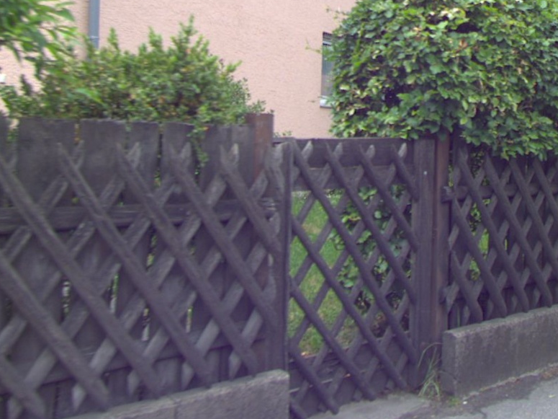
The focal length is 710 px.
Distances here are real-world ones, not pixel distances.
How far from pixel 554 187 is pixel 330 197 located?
1339mm

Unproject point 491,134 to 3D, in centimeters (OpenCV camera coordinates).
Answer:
(109, -37, 357)

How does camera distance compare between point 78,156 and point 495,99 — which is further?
point 495,99

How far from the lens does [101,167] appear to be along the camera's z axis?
251 cm

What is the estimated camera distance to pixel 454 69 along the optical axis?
3.44 meters

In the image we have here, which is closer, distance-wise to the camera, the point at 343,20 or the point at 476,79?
the point at 476,79

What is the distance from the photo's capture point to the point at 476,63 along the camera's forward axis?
3494 mm

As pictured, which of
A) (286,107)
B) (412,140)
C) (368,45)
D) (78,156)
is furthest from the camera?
(368,45)

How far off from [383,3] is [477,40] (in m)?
0.54

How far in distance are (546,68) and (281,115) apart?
5.42 feet

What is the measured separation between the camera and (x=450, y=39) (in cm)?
351

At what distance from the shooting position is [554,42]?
3.77 metres

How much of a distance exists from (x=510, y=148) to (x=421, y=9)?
844mm

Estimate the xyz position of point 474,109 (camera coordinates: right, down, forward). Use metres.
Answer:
(1.07, -0.53, 3.79)

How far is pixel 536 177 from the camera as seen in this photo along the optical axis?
3.98 metres

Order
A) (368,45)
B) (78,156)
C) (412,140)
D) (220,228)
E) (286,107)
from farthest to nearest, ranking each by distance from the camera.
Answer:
1. (220,228)
2. (368,45)
3. (412,140)
4. (286,107)
5. (78,156)

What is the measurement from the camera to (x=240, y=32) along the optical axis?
9.13 meters

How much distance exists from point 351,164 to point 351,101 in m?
0.80

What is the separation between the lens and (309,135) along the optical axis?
3122mm

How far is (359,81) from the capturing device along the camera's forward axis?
3.88 meters

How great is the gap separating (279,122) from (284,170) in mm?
206

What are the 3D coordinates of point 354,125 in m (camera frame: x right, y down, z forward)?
(0.42, -0.44, 3.87)

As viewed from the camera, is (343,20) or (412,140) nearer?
(412,140)
